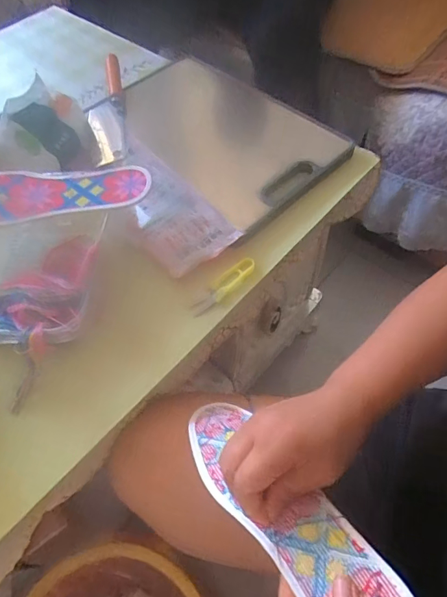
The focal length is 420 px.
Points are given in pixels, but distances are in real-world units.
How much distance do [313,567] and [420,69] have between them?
90.2 centimetres

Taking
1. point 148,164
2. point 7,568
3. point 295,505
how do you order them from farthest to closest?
point 148,164
point 7,568
point 295,505

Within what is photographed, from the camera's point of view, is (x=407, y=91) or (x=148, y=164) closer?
(x=148, y=164)

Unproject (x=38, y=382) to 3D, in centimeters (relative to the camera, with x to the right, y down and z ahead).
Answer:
(-18.1, 8.2, 40.6)

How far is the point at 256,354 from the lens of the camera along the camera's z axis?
2.620ft

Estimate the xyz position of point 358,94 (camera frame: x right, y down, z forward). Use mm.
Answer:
(276, -419, 849)

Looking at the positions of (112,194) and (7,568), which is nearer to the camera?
(7,568)

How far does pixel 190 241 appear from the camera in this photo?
0.486 m

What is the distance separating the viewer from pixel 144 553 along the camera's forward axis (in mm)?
531

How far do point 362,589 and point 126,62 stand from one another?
0.835 meters

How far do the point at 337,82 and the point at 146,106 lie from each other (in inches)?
17.32

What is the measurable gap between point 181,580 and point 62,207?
47.0cm

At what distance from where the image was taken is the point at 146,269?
0.454 meters

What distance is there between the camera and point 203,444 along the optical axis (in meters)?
0.390

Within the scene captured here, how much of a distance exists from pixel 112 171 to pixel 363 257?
0.871 metres

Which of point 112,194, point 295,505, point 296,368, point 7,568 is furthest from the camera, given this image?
point 296,368

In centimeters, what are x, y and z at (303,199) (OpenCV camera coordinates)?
(10.5, -13.1, 54.4)

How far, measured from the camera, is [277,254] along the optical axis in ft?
1.641

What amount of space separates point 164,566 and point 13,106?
1.999ft

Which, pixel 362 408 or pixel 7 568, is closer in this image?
pixel 362 408

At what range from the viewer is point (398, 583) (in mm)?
288

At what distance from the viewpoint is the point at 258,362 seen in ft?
2.642

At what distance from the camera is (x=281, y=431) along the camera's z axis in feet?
0.999
